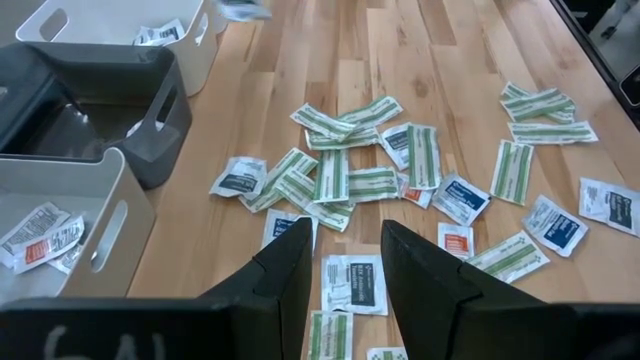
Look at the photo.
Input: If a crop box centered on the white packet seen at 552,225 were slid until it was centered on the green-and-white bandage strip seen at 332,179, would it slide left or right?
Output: Left
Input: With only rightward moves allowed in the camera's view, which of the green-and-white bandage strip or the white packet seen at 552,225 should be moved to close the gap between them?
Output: The green-and-white bandage strip
